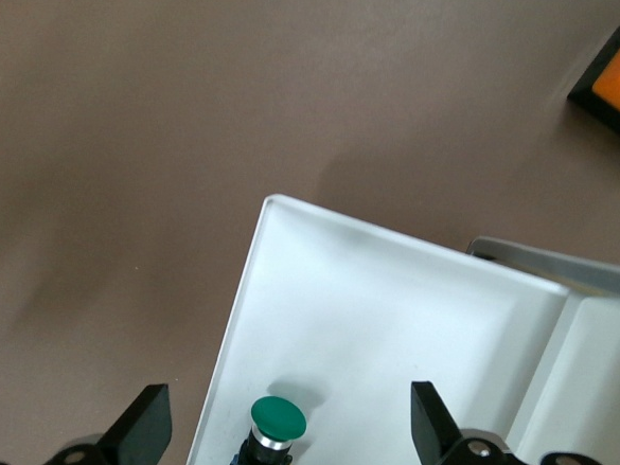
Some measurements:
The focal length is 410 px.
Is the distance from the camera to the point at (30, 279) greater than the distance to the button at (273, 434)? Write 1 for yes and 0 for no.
1
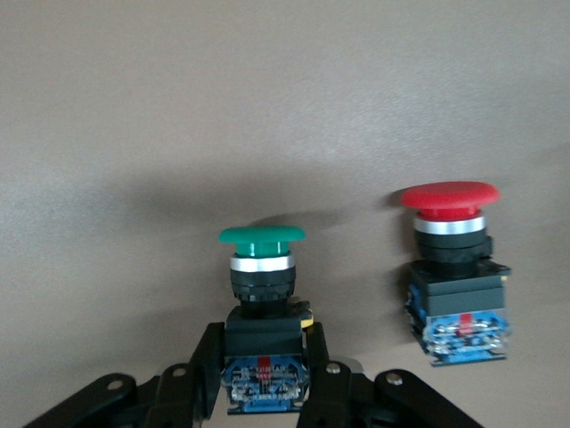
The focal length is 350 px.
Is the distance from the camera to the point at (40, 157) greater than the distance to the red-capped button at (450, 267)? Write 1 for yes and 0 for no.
1
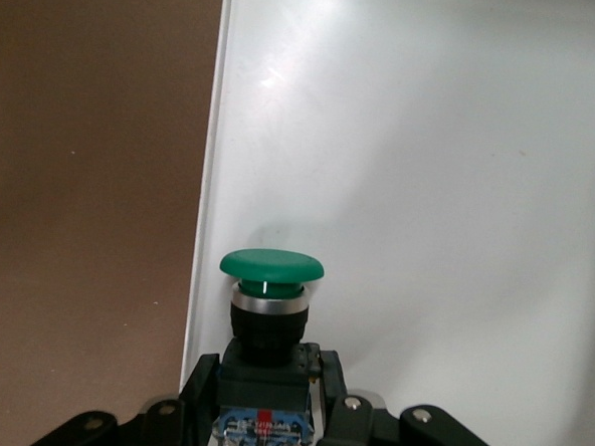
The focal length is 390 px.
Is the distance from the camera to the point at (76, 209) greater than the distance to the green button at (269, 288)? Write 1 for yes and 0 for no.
1
